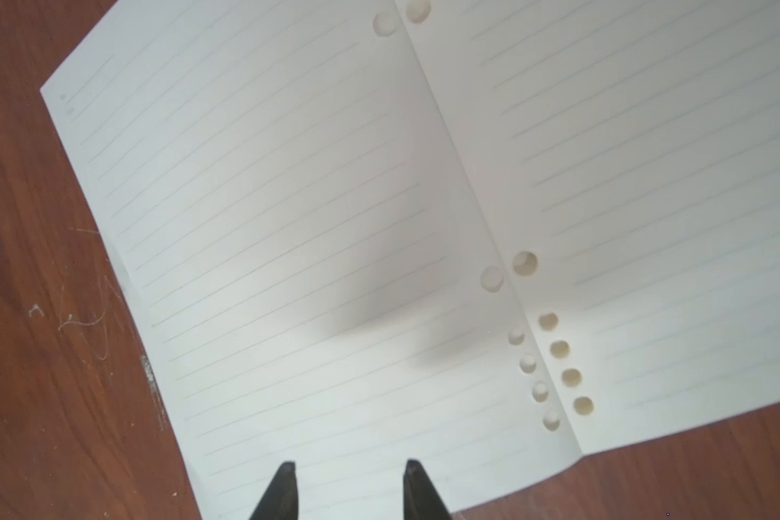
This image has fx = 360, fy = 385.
[request] gap between jaw tips and the notebook at (490, 211)? Give it in cm.
[reply] 9.1
[request] how much up/down does the arm need to go, in the tool frame, to face the page at (248, 122) straight on
Give it in cm. Use signs: + is down.
[reply] -7.7
[request] Looking down the gripper's axis, how far ahead of the tips is the page at (248, 122)? Give it in cm.
[reply] 8.7
[request] Relative to my fingertips, how far to the side is the page at (248, 122)? Give it in cm. Use signs: + is left.
[reply] +4.4
